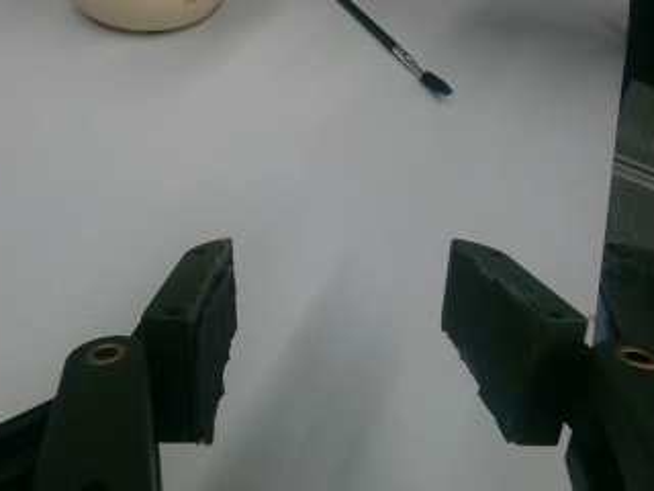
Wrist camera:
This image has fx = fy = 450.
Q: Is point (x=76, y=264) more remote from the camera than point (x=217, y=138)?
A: Nope.
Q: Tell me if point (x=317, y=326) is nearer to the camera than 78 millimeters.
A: Nope.
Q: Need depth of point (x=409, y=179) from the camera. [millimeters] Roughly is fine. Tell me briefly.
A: 242 millimeters or so.
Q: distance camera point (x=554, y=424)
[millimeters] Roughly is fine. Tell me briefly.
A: Point (x=554, y=424) sits about 76 millimeters away.
